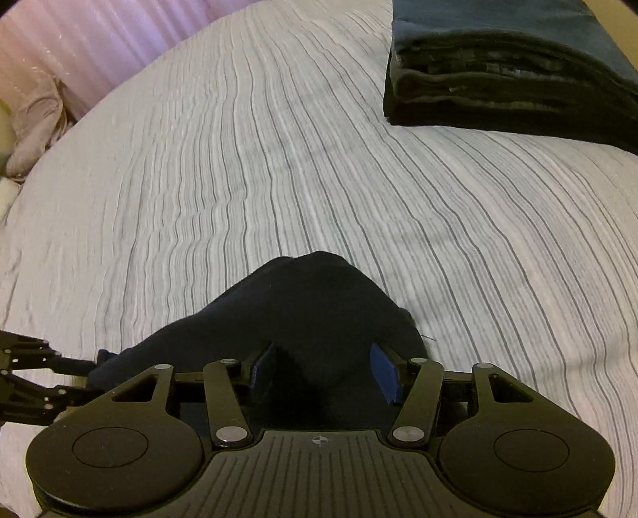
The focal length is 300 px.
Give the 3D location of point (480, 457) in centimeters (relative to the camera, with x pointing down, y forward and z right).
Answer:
(3.9, 4.4, 3.3)

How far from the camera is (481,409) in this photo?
0.195 ft

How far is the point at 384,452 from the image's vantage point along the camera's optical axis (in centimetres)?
5.0

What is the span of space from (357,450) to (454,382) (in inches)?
1.78

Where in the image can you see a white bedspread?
(280, 158)

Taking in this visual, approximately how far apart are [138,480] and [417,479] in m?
0.052

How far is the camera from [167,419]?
0.181 feet

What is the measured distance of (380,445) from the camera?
0.052 meters

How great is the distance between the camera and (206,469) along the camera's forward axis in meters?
0.045

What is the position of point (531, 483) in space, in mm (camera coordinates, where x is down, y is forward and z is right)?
(41, 34, 41)

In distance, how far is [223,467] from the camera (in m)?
0.045

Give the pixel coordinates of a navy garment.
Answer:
(312, 311)

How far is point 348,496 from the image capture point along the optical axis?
0.129ft

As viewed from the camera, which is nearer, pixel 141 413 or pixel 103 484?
pixel 103 484

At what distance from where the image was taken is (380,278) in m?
0.200

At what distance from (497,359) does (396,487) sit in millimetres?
147
